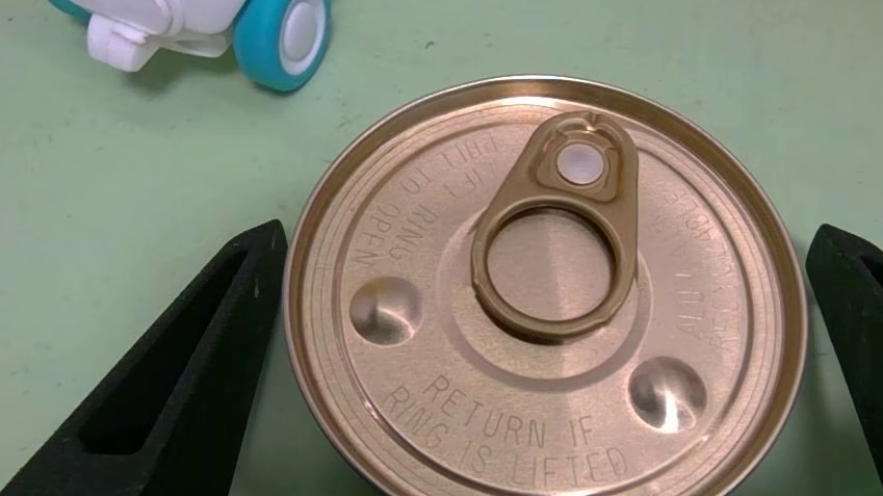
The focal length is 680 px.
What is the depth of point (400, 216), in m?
0.111
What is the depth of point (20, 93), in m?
0.147
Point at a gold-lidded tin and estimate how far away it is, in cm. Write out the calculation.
Pixel: (544, 307)
Opposite edges: (285, 314), (805, 314)
Apparent size = 805 - 285 = 520 px
Actual size ≈ 8.3 cm
Depth = focal length × actual size / apparent size = 680 × 8.3 / 520 = 10.9 cm
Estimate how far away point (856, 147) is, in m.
0.147
